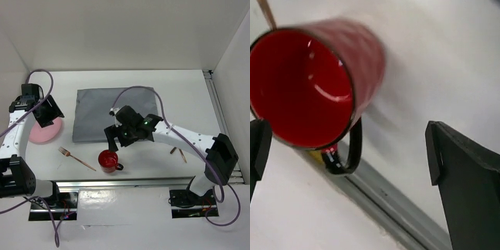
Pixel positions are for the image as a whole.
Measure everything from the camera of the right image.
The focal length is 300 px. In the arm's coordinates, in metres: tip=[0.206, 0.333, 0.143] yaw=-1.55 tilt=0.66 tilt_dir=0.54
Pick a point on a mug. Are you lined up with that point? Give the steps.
Mug: pixel (313, 82)
Where the gripper would land if lowered straight down: (406, 70)
Offset right in the picture ≈ -0.086 m
Offset up in the picture ≈ -0.018 m
Picture right, in the arm's axes = (cos(yaw), sin(yaw)) = (cos(-1.55), sin(-1.55)) = (0.021, -1.000)
Picture up, in the arm's axes = (-sin(yaw), cos(yaw)) = (1.000, 0.021)
Move = offset right * picture right + offset up * picture up = -0.086 * (0.021, -1.000) + (-0.018) * (1.000, 0.021) = (-0.020, 0.086) m
New position = tip + move = (0.206, 0.333) + (-0.020, 0.086) = (0.186, 0.419) m
Length of the move = sqrt((-0.020)^2 + 0.086^2) = 0.088 m
Lined up (within 0.02 m)? 0.088 >= 0.02, so no
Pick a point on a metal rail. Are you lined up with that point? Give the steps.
Metal rail: pixel (399, 215)
Where the gripper would land if lowered straight down: (406, 70)
Offset right in the picture ≈ -0.001 m
Offset up in the picture ≈ -0.157 m
Picture right, in the arm's axes = (cos(yaw), sin(yaw)) = (cos(-1.55), sin(-1.55)) = (0.021, -1.000)
Picture up, in the arm's axes = (-sin(yaw), cos(yaw)) = (1.000, 0.021)
Move = offset right * picture right + offset up * picture up = -0.001 * (0.021, -1.000) + (-0.157) * (1.000, 0.021) = (-0.157, -0.002) m
New position = tip + move = (0.206, 0.333) + (-0.157, -0.002) = (0.049, 0.331) m
Length of the move = sqrt((-0.157)^2 + (-0.002)^2) = 0.157 m
Lined up (within 0.02 m)? 0.157 >= 0.02, so no
